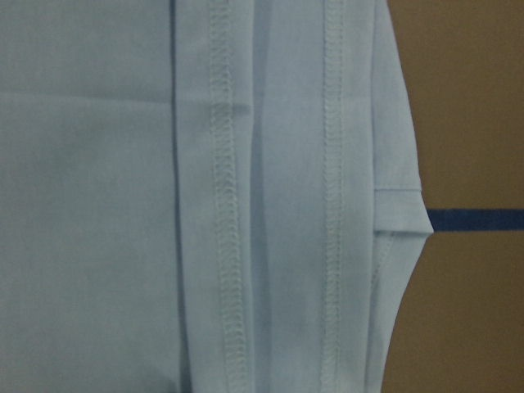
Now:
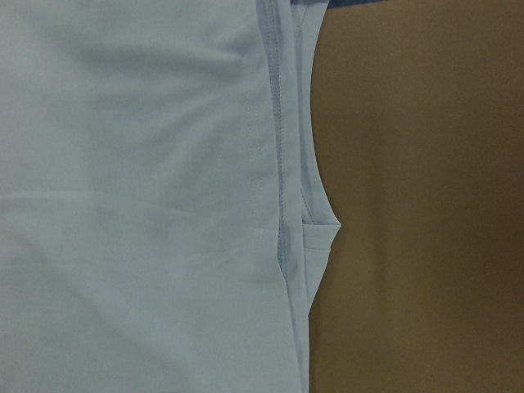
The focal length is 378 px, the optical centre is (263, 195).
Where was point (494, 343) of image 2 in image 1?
out of view
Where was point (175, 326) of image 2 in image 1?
out of view
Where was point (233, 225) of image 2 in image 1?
out of view
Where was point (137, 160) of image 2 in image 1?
out of view
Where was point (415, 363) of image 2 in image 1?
out of view
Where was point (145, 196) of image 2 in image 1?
out of view
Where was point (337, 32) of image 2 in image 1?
[435, 280]
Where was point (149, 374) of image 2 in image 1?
out of view
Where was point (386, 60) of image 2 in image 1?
[495, 329]
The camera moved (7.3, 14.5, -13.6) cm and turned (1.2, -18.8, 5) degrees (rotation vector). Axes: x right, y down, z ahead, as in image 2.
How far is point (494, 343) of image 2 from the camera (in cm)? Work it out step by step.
Same point in image 1: out of view, so can't triangulate
Depth by eye ≈ 25.5 cm
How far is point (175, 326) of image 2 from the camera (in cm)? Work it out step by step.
Same point in image 1: out of view, so can't triangulate
Depth by eye ≈ 27.9 cm
